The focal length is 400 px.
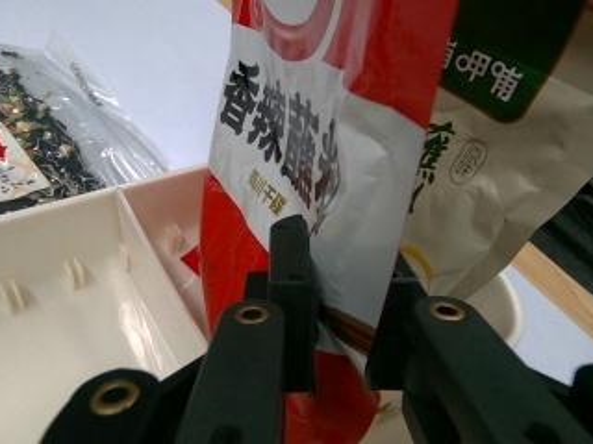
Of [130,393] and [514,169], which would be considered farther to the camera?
[514,169]

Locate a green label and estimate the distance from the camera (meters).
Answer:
(519, 43), 0.120 meters

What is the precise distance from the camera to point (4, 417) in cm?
14.6

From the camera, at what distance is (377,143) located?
65mm

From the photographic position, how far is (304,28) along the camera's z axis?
87mm

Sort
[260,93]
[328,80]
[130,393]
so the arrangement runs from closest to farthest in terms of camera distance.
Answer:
[130,393], [328,80], [260,93]

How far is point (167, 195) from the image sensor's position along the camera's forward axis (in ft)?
0.618

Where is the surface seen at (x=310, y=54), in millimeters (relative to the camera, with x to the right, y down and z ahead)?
(3, -36, 86)

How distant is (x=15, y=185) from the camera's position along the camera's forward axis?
20.1cm

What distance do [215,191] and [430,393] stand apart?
0.123 metres

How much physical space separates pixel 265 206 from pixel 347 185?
0.192 feet

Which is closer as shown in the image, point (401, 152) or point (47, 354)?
point (401, 152)

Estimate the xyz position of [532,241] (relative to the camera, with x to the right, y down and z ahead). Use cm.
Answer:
(86.6, 7.1, 148.6)

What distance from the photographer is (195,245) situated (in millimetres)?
220

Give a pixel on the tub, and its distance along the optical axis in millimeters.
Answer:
[8,341], 163 millimeters

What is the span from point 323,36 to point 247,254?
0.082 meters

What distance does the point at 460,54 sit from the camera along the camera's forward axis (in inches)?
5.17

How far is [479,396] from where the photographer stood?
53 millimetres

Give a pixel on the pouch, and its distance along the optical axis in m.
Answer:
(304, 139), 0.091 m

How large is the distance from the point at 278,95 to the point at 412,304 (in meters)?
0.064
